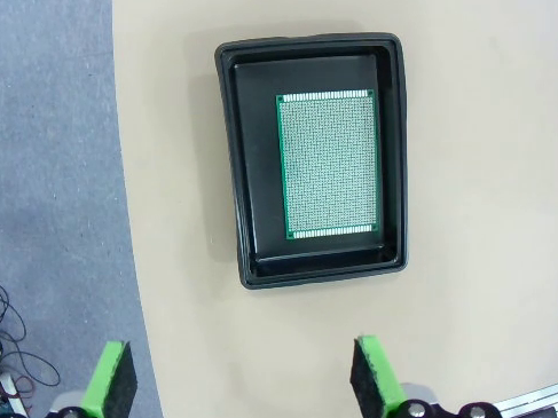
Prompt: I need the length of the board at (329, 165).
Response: From one end to the other, the board at (329, 165) is roughly 11.8 cm.

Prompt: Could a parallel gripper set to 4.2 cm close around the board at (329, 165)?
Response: no

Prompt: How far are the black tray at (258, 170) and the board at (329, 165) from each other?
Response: The board at (329, 165) lies at a distance from the black tray at (258, 170) of about 5.8 cm.

